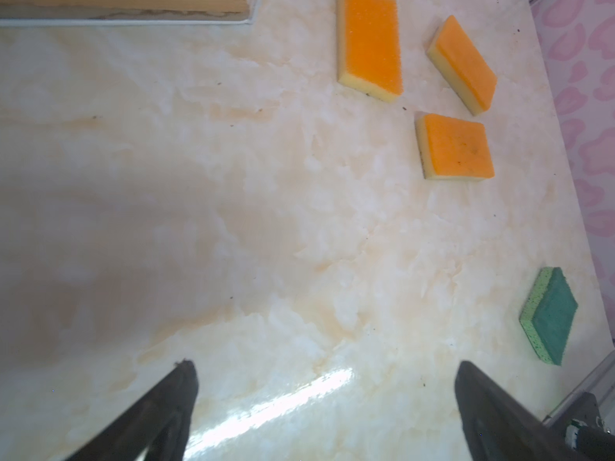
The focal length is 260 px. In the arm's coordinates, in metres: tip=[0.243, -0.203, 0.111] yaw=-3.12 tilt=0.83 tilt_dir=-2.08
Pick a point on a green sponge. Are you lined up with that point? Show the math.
Green sponge: pixel (550, 307)
Spot straight below the gripper: (246, 335)
Gap right in the image ≈ 0.409 m
Gap up in the image ≈ 0.006 m
Image right, in the arm's axes = (cos(yaw), sin(yaw)) = (cos(-3.12), sin(-3.12)) = (-1.000, -0.022)
Image up, in the arm's axes = (-sin(yaw), cos(yaw)) = (0.022, -1.000)
Move = gap right · image right + gap up · image up = 0.409 · (-1.000, -0.022) + 0.006 · (0.022, -1.000) = (-0.409, -0.015) m
New position = tip + move = (0.243, -0.203) + (-0.409, -0.015) = (-0.166, -0.218) m
Distance to move = √((-0.409)² + (-0.015)²) = 0.409 m
Lined up (within 0.02 m)? 0.409 ≥ 0.02, so no
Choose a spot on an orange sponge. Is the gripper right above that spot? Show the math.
Orange sponge: pixel (366, 11)
Spot straight below the gripper: (246, 335)
Gap right in the image ≈ 0.098 m
Gap up in the image ≈ 0.295 m
Image right, in the arm's axes = (cos(yaw), sin(yaw)) = (cos(-3.12), sin(-3.12)) = (-1.000, -0.022)
Image up, in the arm's axes = (-sin(yaw), cos(yaw)) = (0.022, -1.000)
Move = gap right · image right + gap up · image up = 0.098 · (-1.000, -0.022) + 0.295 · (0.022, -1.000) = (-0.092, -0.297) m
New position = tip + move = (0.243, -0.203) + (-0.092, -0.297) = (0.151, -0.500) m
Distance to move = √((-0.092)² + (-0.297)²) = 0.311 m
Lined up (within 0.02 m)? 0.311 ≥ 0.02, so no
